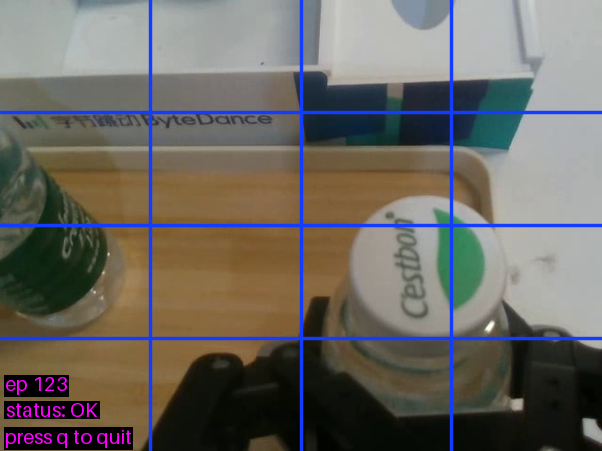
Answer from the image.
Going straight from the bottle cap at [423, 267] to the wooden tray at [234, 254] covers 21.2 centimeters.
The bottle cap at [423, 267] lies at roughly 12.7 centimeters from the camera.
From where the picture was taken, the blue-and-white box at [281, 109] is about 31.4 centimeters away.
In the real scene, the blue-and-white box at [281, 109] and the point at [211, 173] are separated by 6.8 centimeters, point to point.
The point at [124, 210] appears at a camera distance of 34.8 centimeters.
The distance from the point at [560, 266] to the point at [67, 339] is 27.2 centimeters.
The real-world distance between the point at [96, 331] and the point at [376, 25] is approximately 22.6 centimeters.
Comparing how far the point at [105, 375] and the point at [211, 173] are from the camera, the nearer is the point at [105, 375].
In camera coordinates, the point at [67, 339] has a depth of 31.7 centimeters.
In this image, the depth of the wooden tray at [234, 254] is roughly 32.9 centimeters.
